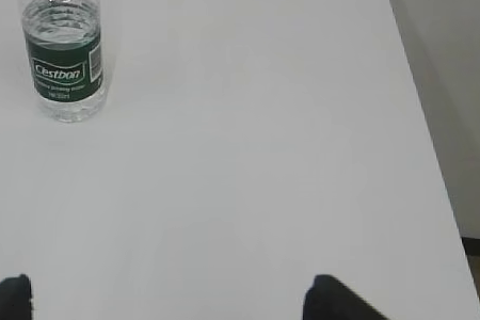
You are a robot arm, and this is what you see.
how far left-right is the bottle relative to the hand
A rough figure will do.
Left by 69 millimetres
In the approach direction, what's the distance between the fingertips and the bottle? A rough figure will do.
299 millimetres
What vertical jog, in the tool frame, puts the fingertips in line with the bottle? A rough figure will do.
Up by 11 millimetres
